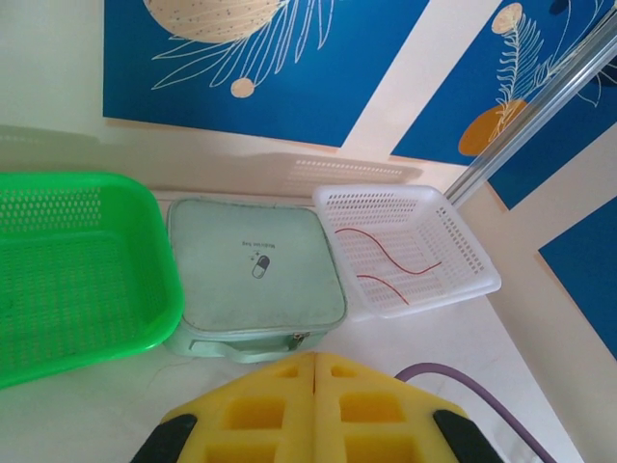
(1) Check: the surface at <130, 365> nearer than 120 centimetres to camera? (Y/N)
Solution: Y
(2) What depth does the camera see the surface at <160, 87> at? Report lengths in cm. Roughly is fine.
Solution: 54 centimetres
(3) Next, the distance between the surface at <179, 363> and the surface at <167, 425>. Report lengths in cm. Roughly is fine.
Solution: 49 centimetres
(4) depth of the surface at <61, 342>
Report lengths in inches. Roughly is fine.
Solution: 18 inches
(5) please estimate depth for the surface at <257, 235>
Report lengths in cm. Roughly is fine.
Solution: 58 centimetres
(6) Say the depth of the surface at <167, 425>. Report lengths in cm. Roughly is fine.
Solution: 6 centimetres
